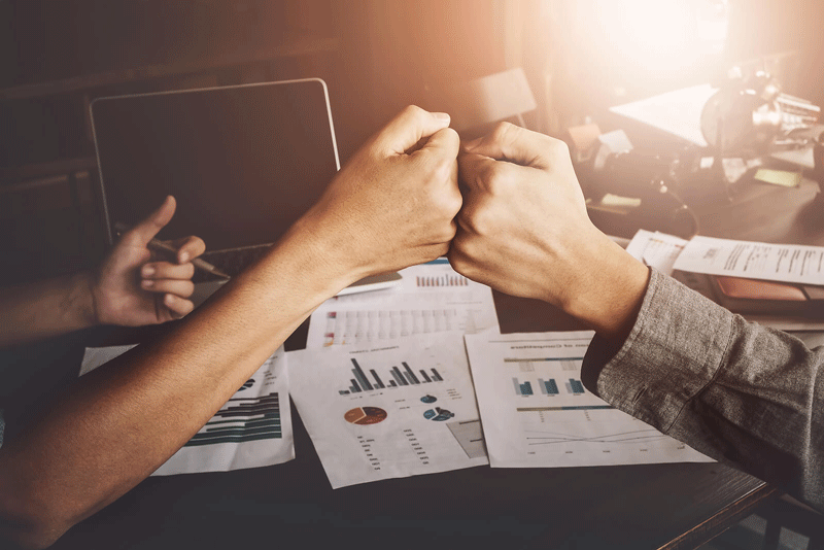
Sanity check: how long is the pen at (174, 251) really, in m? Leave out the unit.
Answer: 0.148
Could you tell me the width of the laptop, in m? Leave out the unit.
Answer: 0.299
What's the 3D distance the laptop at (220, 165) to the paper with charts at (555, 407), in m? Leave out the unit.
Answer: 0.519
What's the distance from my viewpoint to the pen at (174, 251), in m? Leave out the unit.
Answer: 0.792
